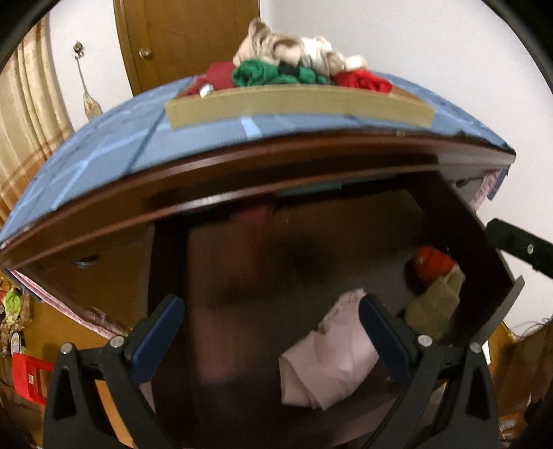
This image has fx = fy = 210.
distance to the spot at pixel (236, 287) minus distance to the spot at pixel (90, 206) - 4.1 inches
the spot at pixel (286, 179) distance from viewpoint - 7.4 inches
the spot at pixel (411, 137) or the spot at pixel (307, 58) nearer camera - The spot at pixel (411, 137)
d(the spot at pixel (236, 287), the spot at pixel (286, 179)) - 5.4 inches
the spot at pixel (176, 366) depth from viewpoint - 6.4 inches
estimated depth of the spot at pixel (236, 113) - 7.2 inches
